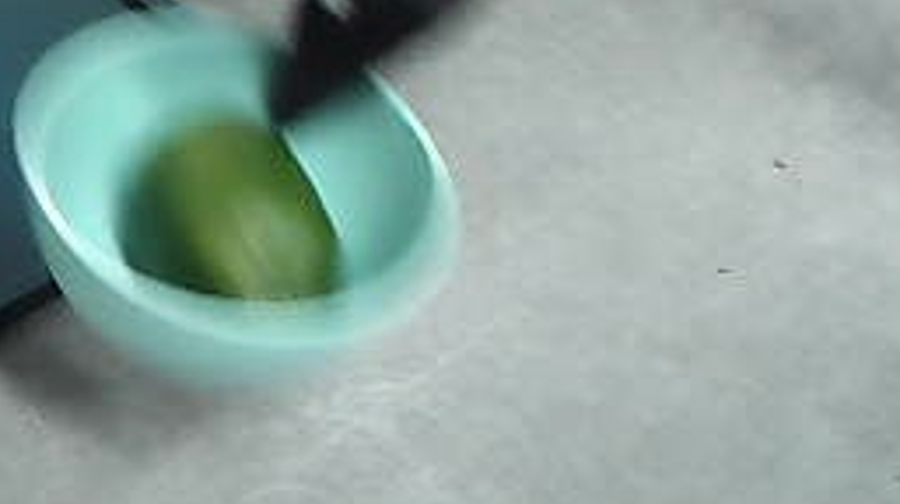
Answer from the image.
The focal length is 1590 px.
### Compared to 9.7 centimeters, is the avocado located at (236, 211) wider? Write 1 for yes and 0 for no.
0

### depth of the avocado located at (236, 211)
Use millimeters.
about 481 millimeters

